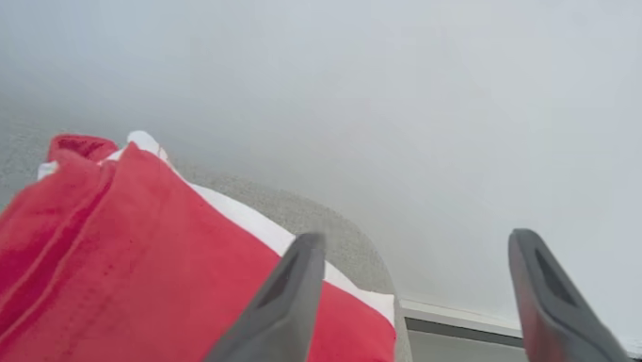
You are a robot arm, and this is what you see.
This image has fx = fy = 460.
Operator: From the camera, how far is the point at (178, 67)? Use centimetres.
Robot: Around 40.6 centimetres.
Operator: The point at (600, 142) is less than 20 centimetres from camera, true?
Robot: Nope.
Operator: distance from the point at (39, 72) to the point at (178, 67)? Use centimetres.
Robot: Around 10.3 centimetres.
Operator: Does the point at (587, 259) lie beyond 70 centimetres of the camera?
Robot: Nope.
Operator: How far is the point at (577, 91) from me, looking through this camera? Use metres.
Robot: Around 0.388 metres.
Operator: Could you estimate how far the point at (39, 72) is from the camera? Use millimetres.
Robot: Around 415 millimetres.
